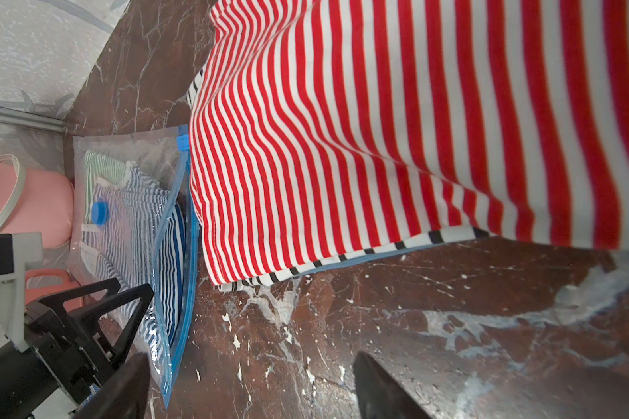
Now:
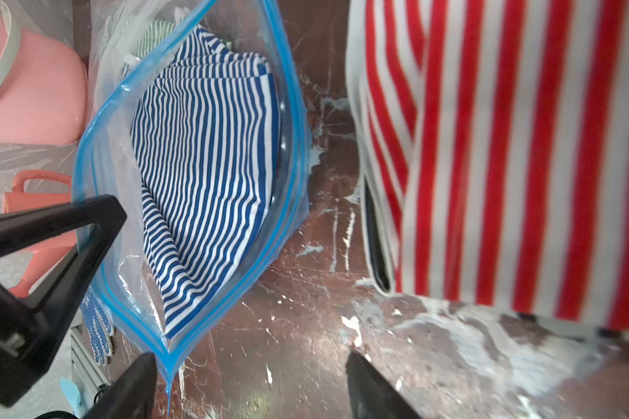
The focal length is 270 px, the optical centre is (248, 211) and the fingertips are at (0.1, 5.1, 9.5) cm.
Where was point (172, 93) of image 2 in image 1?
[126, 208]
